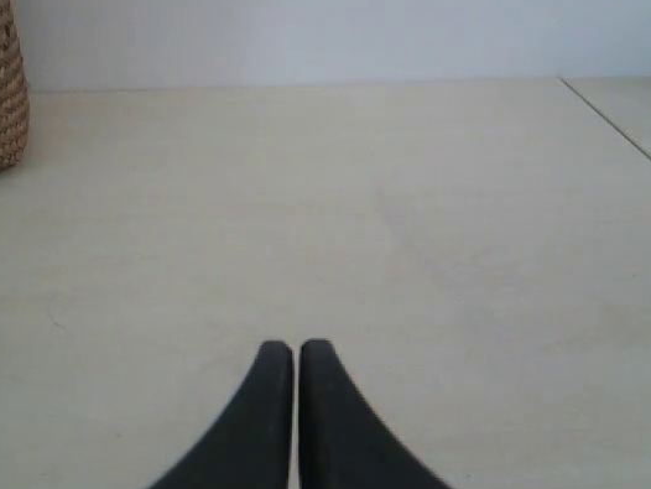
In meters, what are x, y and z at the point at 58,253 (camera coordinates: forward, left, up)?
(0.420, 0.185, -0.006)

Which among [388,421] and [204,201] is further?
[204,201]

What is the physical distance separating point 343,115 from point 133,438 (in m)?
0.396

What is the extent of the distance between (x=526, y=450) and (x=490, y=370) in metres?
0.050

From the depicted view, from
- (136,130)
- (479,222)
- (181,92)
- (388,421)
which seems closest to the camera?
(388,421)

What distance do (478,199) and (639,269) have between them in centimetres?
12.3

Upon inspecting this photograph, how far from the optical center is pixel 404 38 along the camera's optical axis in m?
0.644

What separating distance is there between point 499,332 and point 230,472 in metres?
0.322

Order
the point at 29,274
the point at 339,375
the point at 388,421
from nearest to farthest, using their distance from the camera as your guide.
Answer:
1. the point at 339,375
2. the point at 388,421
3. the point at 29,274

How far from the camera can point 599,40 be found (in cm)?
67.0

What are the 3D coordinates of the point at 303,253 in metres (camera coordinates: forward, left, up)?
(0.429, 0.015, -0.006)

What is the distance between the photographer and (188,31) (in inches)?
24.12

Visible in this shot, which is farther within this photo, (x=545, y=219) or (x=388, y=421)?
(x=545, y=219)

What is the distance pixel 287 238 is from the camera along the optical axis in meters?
0.441

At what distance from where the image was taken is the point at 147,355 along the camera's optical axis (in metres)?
0.348

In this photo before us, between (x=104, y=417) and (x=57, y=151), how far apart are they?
1.004 ft

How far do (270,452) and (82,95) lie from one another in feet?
2.076

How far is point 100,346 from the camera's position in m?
0.353

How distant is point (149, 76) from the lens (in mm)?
639

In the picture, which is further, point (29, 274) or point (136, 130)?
point (136, 130)

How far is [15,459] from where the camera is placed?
0.293 meters

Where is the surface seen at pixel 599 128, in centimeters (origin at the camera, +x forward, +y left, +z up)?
(59.7, -26.3, 11.2)

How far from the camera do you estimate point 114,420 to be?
0.313 meters
